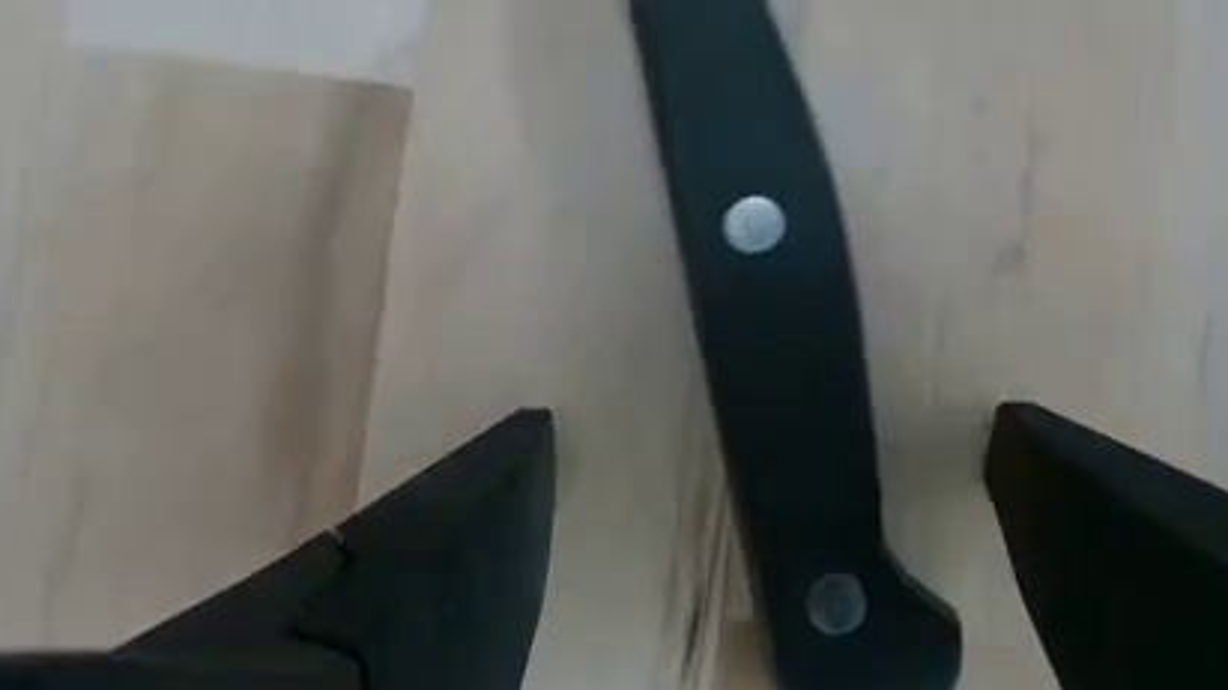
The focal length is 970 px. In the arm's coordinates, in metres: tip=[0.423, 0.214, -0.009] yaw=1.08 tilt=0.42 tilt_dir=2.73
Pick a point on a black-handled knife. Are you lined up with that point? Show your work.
Black-handled knife: at (864, 631)
Where the gripper would land: (794, 440)
Offset right in the picture ≈ 0.006 m
Offset up in the picture ≈ -0.017 m
Picture right, in the arm's axes = (cos(yaw), sin(yaw)) = (cos(1.08), sin(1.08)) = (0.471, 0.882)
Picture up, in the arm's axes = (-sin(yaw), cos(yaw)) = (-0.882, 0.471)
Move = offset right × picture right + offset up × picture up = 0.006 × (0.471, 0.882) + (-0.017) × (-0.882, 0.471) = (0.018, -0.003) m
Target = tip + move = (0.423, 0.214) + (0.018, -0.003) = (0.441, 0.211) m
Length of the move = √(0.018² + (-0.003)²) = 0.018 m
Lined up (within 0.02 m)? 0.018 < 0.02, so yes
